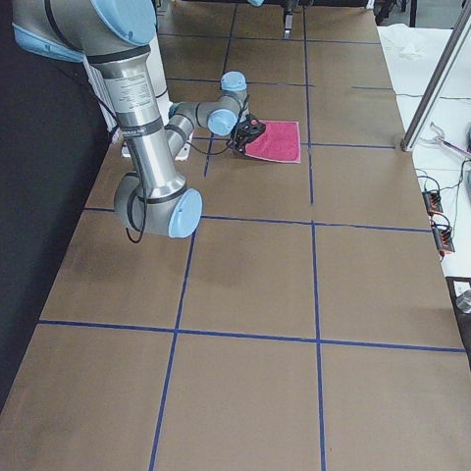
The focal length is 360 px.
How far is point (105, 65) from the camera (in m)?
0.631
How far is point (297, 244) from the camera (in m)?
1.187
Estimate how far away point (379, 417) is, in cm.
89.6
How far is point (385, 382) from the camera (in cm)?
94.3
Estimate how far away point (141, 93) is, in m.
0.683
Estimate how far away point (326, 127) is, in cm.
152.2
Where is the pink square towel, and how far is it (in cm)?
(281, 140), 146.3 cm
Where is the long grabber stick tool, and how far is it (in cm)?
(442, 137), 161.7 cm
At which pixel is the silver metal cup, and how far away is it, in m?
(470, 300), 1.087 m
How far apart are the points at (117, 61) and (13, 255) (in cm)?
70.9
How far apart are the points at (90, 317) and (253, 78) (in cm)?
127.9
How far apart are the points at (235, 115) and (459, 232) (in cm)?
92.8
